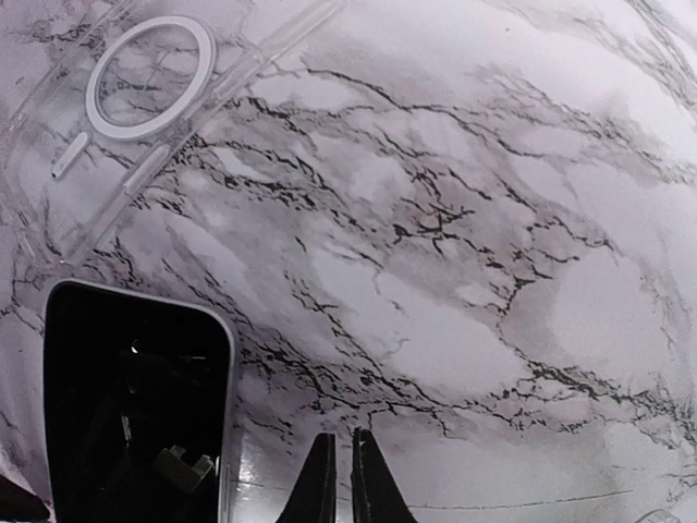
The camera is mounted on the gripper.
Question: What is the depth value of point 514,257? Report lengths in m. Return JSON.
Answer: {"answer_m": 0.109}

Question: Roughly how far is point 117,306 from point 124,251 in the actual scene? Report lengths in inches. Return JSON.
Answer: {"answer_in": 0.8}

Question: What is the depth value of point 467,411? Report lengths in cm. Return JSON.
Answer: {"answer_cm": 10.4}

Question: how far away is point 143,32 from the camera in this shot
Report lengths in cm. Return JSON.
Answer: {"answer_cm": 11.9}

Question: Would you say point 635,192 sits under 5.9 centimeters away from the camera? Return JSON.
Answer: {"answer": false}

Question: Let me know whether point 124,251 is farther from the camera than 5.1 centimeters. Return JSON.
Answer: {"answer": true}

